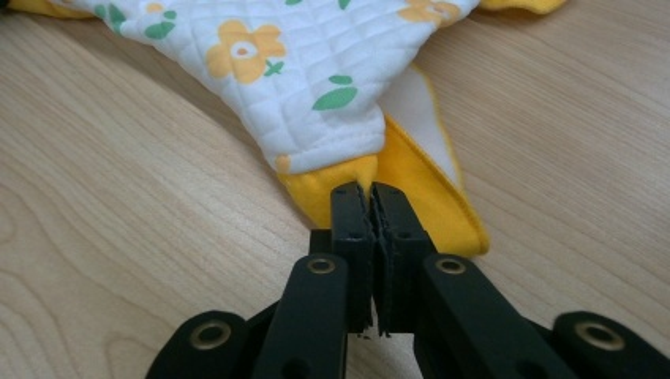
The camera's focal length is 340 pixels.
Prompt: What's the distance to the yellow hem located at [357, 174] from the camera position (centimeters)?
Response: Approximately 10.0 cm

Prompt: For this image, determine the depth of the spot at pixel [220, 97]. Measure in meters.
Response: Approximately 0.134 m

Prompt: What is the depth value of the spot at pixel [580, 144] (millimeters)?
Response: Approximately 142 mm

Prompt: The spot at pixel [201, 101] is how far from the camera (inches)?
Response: Approximately 5.8 in

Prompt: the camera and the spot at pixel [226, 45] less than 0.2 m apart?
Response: Yes

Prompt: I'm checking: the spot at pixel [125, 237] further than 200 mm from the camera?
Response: No

